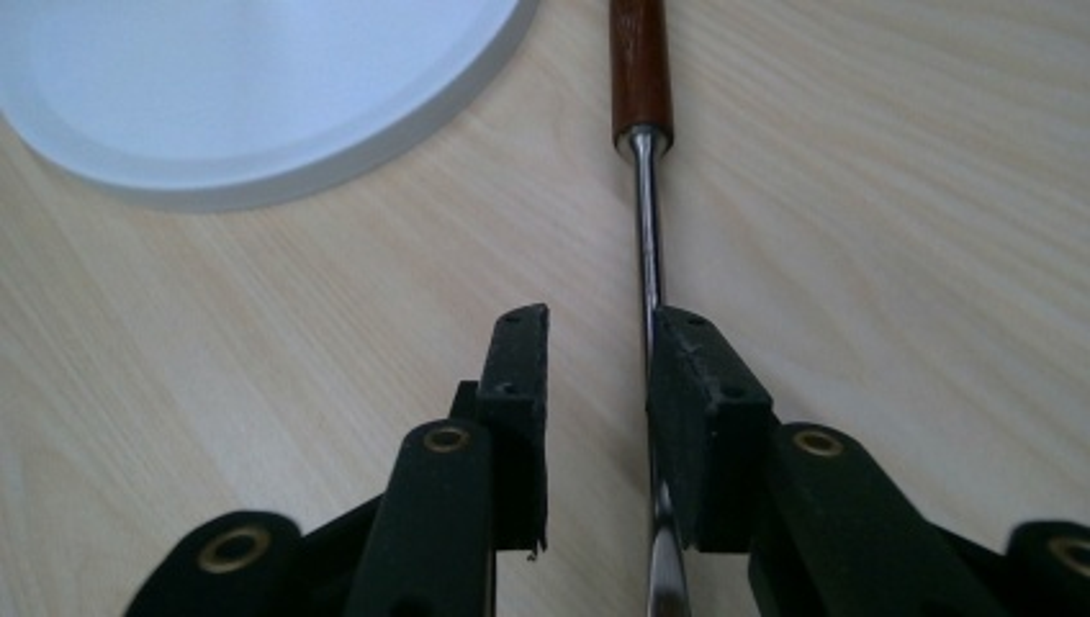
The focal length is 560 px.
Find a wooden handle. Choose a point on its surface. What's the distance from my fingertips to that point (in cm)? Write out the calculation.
Where the fingertips would meet: pixel (588, 340), depth ~ 11.2 cm
Wooden handle: pixel (641, 104), depth ~ 15.8 cm
Ahead = object depth - fingertip depth = 15.8 - 11.2 = 4.6 cm
Right of the fingertips ~ 1.9 cm
Down from the fingertips ~ -6.4 cm
Total distance = sqrt(ahead**2 + right**2 + down**2) = sqrt(4.6**2 + 1.9**2 + (-6.4)**2) = 8.1 cm
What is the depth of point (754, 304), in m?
0.150
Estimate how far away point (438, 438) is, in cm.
7.2
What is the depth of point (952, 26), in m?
0.179
